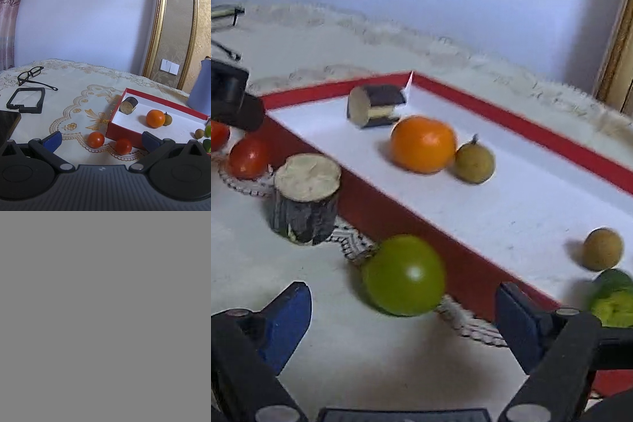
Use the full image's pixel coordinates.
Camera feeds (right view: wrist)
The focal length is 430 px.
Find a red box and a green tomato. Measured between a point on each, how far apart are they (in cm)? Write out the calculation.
Red box: pixel (581, 156), depth: about 32.3 cm
Green tomato: pixel (404, 275), depth: about 17.0 cm
Offset across the image: about 15.4 cm
Depth offset = 32.3 - 17.0 = 15.3 cm
Straight-line distance = sqrt(offset across the image^2 + depth offset^2) = sqrt(15.4^2 + 15.3^2) = 21.7 cm
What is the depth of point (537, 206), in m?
0.29
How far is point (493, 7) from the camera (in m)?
0.94
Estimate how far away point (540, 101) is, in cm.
53.8
